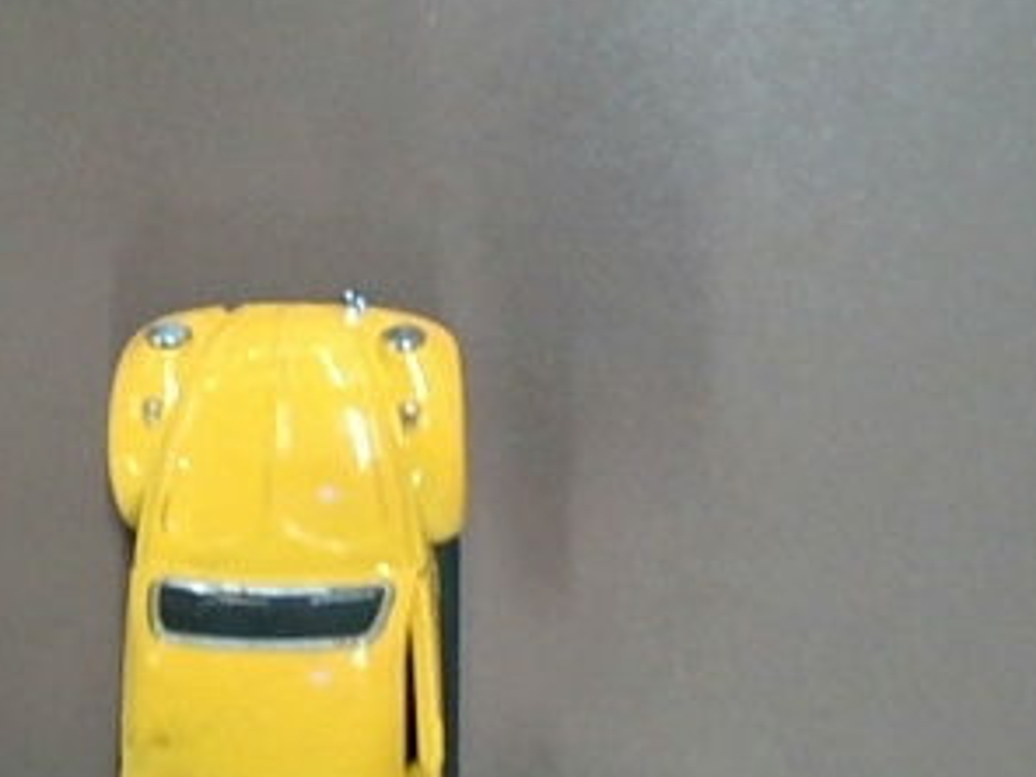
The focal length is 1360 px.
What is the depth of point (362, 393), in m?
0.16
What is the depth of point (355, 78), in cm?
18.4
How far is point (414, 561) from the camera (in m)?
0.16
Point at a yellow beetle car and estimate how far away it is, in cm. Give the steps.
Position in the image: (285, 432)
Endpoints: (124, 703), (456, 699)
Size in the image = √((456 - 124)² + (703 - 699)²) = 332 px
True size ≈ 4.0 cm
Depth = focal length · true size / size in the image = 1360 · 4.0 / 332 = 16.4 cm
